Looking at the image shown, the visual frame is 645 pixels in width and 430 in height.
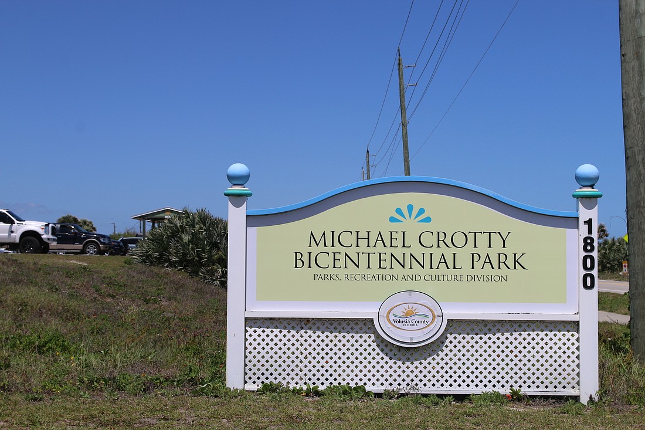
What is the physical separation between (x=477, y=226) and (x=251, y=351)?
2.90m

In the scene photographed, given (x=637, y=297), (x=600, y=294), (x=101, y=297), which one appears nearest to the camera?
(x=637, y=297)

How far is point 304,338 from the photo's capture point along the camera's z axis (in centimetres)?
686

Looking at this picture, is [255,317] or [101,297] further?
[101,297]

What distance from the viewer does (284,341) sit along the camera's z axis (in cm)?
687

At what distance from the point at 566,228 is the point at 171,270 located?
610 inches

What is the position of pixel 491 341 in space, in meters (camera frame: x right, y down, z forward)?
(1.87, 1.40, 6.78)

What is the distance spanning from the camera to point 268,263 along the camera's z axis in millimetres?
6918

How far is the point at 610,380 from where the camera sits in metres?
6.75

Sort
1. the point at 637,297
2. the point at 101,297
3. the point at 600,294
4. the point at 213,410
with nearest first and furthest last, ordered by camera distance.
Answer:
the point at 213,410
the point at 637,297
the point at 101,297
the point at 600,294

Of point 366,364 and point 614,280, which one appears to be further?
point 614,280

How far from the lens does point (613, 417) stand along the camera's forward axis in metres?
5.90

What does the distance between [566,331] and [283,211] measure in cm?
340

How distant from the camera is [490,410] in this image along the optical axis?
612 cm

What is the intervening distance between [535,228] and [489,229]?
0.50 metres

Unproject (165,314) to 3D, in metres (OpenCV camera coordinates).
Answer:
(-3.34, 2.11, 13.03)

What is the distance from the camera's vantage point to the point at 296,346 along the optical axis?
6855 millimetres

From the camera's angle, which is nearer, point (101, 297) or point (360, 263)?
point (360, 263)

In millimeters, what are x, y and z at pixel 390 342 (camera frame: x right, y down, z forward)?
(756, 1427, 6824)

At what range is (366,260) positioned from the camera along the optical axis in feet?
22.6

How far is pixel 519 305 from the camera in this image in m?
6.78

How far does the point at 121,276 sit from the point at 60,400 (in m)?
11.4

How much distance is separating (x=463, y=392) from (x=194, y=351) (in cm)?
406
